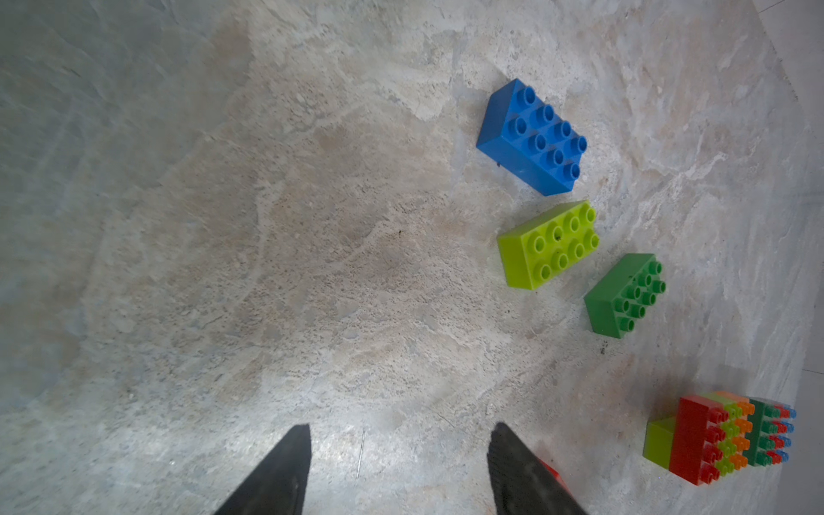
### Left or right of the gripper: the lime brick near x=547, y=243?
right

### What is the two-direction offset between the gripper axis and the blue brick near x=533, y=143, in cm?
right by 7.0 centimeters and up by 7.5 centimeters

### How much approach distance remains between the fingertips and the blue brick near x=533, y=143, in cm?
10.1 centimeters

### how far is the lime brick near x=547, y=243 in front of gripper along the direction its pointing
Measure in cm.
9.1 centimeters

